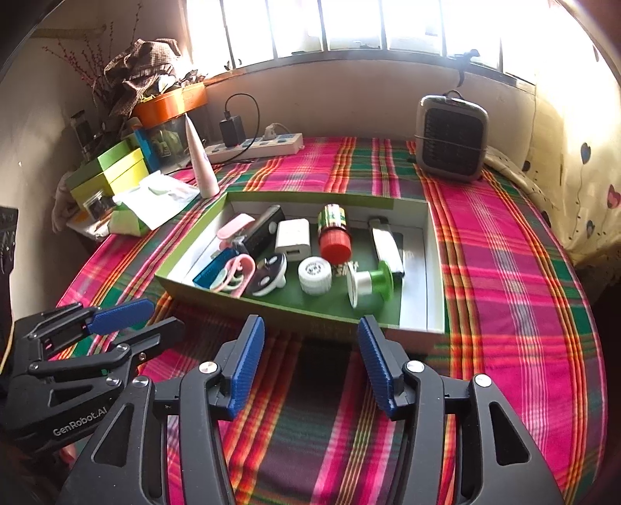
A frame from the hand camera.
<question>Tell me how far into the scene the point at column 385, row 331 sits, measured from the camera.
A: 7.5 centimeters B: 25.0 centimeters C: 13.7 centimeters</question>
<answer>C</answer>
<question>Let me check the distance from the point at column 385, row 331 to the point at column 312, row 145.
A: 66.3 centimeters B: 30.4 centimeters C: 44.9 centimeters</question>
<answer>C</answer>
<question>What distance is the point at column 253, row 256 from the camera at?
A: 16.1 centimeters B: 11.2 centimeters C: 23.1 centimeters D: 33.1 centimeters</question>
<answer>C</answer>
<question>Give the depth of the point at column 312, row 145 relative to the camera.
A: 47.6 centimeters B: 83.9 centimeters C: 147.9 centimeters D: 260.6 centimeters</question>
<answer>A</answer>
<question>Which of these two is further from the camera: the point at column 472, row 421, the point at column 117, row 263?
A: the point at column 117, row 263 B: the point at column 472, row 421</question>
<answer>A</answer>
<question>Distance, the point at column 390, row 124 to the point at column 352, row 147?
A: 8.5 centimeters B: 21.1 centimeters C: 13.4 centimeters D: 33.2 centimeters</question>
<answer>C</answer>
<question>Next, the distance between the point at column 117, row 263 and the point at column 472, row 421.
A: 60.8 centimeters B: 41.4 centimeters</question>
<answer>B</answer>
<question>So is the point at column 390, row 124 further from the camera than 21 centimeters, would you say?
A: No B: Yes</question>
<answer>B</answer>
